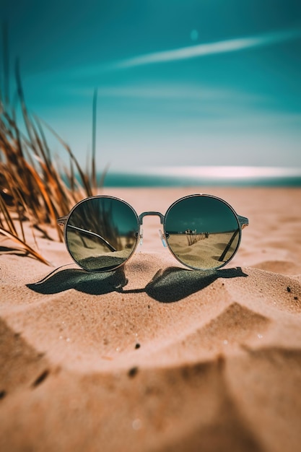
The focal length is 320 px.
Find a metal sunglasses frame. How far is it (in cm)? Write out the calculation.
Position in the image: (162, 235)
Endpoints: (57, 222), (240, 231)
Span in pixels = sqrt((240 - 57)^2 + (231 - 222)^2) = 183 px
Real span ≈ 13.7 cm
Depth = focal length * real span / span in pixels = 320 * 13.7 / 183 = 24.0 cm
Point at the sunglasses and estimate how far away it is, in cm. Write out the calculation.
Position in the image: (181, 232)
Endpoints: (64, 233), (247, 223)
Span in pixels = sqrt((247 - 64)^2 + (233 - 223)^2) = 183 px
Real span ≈ 14.2 cm
Depth = focal length * real span / span in pixels = 320 * 14.2 / 183 = 24.8 cm
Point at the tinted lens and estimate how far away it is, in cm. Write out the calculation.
Position in the image: (202, 232)
Endpoints: (169, 207), (233, 255)
Span in pixels = sqrt((233 - 169)^2 + (255 - 207)^2) = 80 px
Real span ≈ 6.1 cm
Depth = focal length * real span / span in pixels = 320 * 6.1 / 80 = 24.4 cm
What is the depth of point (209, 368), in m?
0.138
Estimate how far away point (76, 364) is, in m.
0.145
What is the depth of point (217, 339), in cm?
15.4
